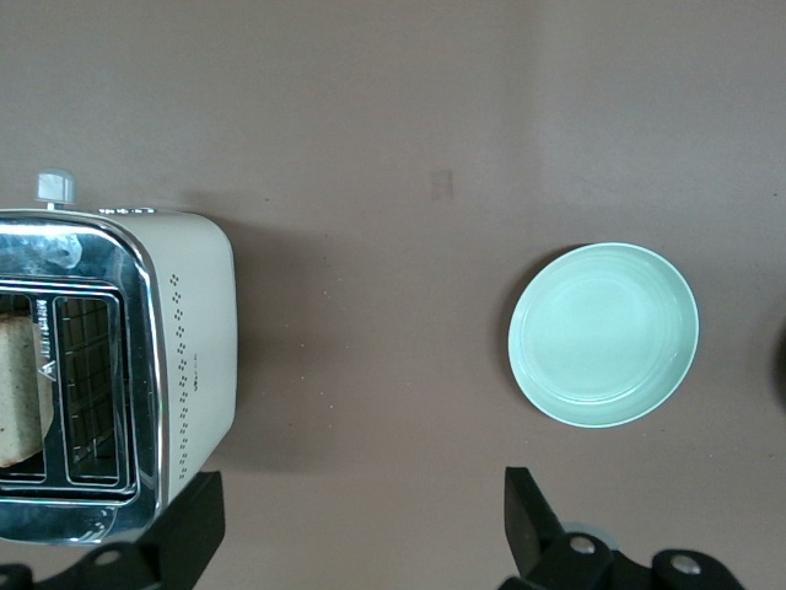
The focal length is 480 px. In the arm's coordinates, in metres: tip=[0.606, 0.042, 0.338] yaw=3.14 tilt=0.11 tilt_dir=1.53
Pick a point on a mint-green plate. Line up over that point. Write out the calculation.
Mint-green plate: pixel (604, 334)
Where the gripper would land: (388, 293)
Gap right in the picture ≈ 0.231 m
Gap up in the picture ≈ -0.050 m
Picture right, in the arm's axes = (cos(yaw), sin(yaw)) = (cos(3.14), sin(3.14)) = (-1.000, 0.002)
Picture up, in the arm's axes = (-sin(yaw), cos(yaw)) = (-0.002, -1.000)
Move = gap right × picture right + gap up × picture up = 0.231 × (-1.000, 0.002) + (-0.050) × (-0.002, -1.000) = (-0.231, 0.050) m
Goal = tip + move = (0.606, 0.042) + (-0.231, 0.050) = (0.375, 0.092) m
Distance to move = √((-0.231)² + 0.050²) = 0.236 m
Lined up before moving (within 0.02 m)? 0.236 ≥ 0.02, so no
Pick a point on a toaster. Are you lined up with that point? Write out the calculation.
Toaster: pixel (118, 310)
Where the gripper would land: (388, 293)
Gap right in the picture ≈ -0.178 m
Gap up in the picture ≈ 0.027 m (measured in the arm's xy plane; from this camera angle, the point appears below the landing spot)
Picture right, in the arm's axes = (cos(yaw), sin(yaw)) = (cos(3.14), sin(3.14)) = (-1.000, 0.002)
Picture up, in the arm's axes = (-sin(yaw), cos(yaw)) = (-0.002, -1.000)
Move = gap right × picture right + gap up × picture up = -0.178 × (-1.000, 0.002) + 0.027 × (-0.002, -1.000) = (0.178, -0.027) m
Goal = tip + move = (0.606, 0.042) + (0.178, -0.027) = (0.784, 0.015) m
Distance to move = √(0.178² + (-0.027)²) = 0.180 m
Lined up (within 0.02 m)? 0.180 ≥ 0.02, so no
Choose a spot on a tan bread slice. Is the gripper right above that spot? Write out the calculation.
Tan bread slice: pixel (20, 398)
Where the gripper would land: (388, 293)
Gap right in the picture ≈ -0.255 m
Gap up in the picture ≈ -0.035 m
Picture right, in the arm's axes = (cos(yaw), sin(yaw)) = (cos(3.14), sin(3.14)) = (-1.000, 0.002)
Picture up, in the arm's axes = (-sin(yaw), cos(yaw)) = (-0.002, -1.000)
Move = gap right × picture right + gap up × picture up = -0.255 × (-1.000, 0.002) + (-0.035) × (-0.002, -1.000) = (0.255, 0.034) m
Goal = tip + move = (0.606, 0.042) + (0.255, 0.034) = (0.861, 0.076) m
Distance to move = √(0.255² + 0.034²) = 0.257 m
Lined up (within 0.02 m)? 0.257 ≥ 0.02, so no
